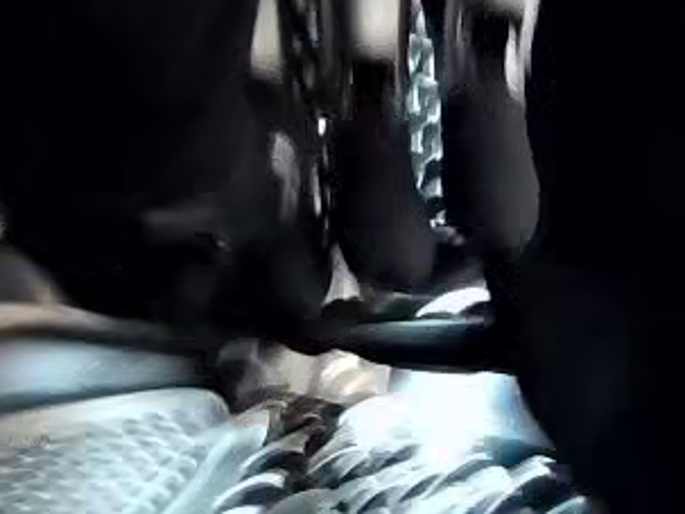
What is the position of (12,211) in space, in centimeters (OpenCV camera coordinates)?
(-3.1, -0.4, 6.5)

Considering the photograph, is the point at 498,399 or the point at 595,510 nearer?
the point at 595,510

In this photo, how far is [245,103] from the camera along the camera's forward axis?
0.090 meters

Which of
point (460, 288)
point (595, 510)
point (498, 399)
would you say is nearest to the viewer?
point (595, 510)

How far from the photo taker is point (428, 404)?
2.98 inches

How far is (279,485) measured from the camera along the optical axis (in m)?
0.075

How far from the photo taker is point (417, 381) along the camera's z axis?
8.1 centimetres

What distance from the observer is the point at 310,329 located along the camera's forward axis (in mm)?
134

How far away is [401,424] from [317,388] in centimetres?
3.6

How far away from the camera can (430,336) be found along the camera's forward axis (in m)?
0.089

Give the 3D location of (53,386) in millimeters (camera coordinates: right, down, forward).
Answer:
(-23, 10, 55)

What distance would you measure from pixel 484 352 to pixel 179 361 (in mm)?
38

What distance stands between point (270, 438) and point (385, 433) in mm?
13

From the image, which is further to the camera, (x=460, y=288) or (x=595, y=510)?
(x=460, y=288)

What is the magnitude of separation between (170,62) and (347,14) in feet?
0.208

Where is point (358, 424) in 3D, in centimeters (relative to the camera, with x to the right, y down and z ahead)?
(0.2, 1.9, 8.0)

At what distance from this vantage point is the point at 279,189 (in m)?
0.090

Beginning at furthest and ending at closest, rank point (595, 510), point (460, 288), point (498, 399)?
1. point (460, 288)
2. point (498, 399)
3. point (595, 510)

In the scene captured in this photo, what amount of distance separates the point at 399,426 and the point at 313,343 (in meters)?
0.059

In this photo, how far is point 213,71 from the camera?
10.7cm

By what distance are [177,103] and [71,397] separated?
0.138 feet

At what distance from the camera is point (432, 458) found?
0.210ft

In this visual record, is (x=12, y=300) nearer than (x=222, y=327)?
Yes
